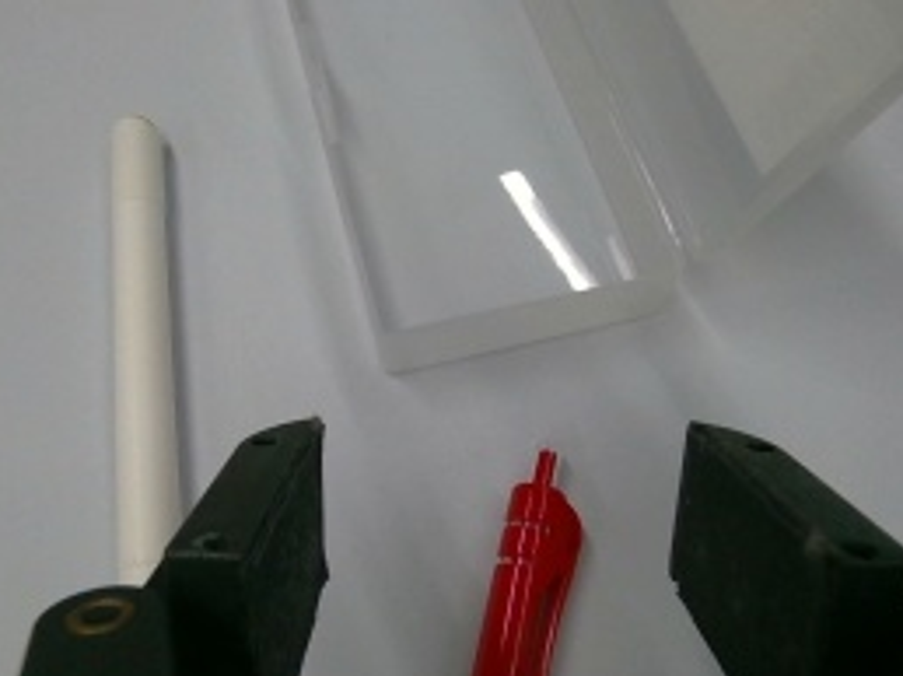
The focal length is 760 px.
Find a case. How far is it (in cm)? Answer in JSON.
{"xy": [568, 138], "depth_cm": 20.5}
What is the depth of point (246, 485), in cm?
8.4
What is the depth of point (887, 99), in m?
0.13
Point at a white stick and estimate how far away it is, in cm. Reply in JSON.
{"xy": [152, 513], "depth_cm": 15.9}
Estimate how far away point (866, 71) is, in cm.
13.3
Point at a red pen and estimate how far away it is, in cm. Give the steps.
Location: (537, 544)
Edges: (482, 641), (550, 656)
Size in the image = sqrt((550 - 482)**2 + (656 - 641)**2) = 70 px
Real size ~ 1.4 cm
Distance = focal length * real size / size in the image = 760 * 1.4 / 70 = 15.2 cm
